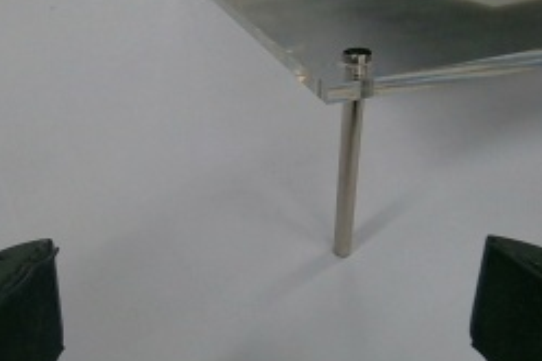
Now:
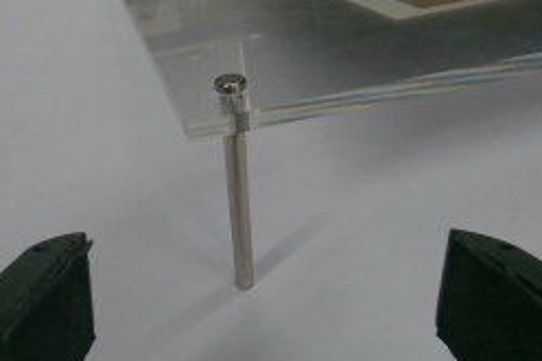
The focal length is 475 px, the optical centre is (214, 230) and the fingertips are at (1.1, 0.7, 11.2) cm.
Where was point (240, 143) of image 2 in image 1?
[359, 110]
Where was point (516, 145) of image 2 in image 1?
out of view
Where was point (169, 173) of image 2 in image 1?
[261, 154]
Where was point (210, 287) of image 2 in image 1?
[307, 255]
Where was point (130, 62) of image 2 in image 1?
[215, 56]
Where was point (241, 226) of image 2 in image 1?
[347, 193]
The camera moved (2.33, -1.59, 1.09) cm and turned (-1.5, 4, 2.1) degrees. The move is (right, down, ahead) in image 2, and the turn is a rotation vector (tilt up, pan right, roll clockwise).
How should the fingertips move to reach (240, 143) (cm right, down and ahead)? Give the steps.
Match in image 1: (359, 110)
Lens distortion: small
Without the rotation = (359, 110) rotated by (1.5, -4, -2.1) degrees = (320, 94)
Shift in x = 320 - 240 = 80 px
Pixels from centre = 320 - 214 = 106 px
Depth = (focal length * move right - pixels from centre * move ahead) / shift = (475 * 2.33 - 106 * 1.09) / 80 = (1106.75 - 115.54) / 80 = 991.21 / 80 = 12.4 cm
Right of the camera = (x - centre x) * depth / focal length = (240 - 214) * 12.4 / 475 = 0.7 cm
Down from the camera = (y - centre y) * depth / focal length = (143 - 230) * 12.4 / 475 = -2.3 cm
Offset = (right, down, depth) - fingertips = (0.7, -2.3, 12.4) - (1.1, 0.7, 11.2) = (-0.4, -3.0, 1.2) cm
If I closed now, would that point be between the fingertips? no
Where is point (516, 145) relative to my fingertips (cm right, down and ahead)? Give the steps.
Match in image 1: out of view, so can't triangulate
Depth by eye ≈ 19.5 cm
Right of the camera ≈ 12.6 cm
Down from the camera ≈ -3.5 cm
Offset = (right, down, depth) - fingertips = (12.6, -3.5, 19.5) - (1.1, 0.7, 11.2) = (11.5, -4.2, 8.3) cm
If I closed now, would that point be between the fingertips? no
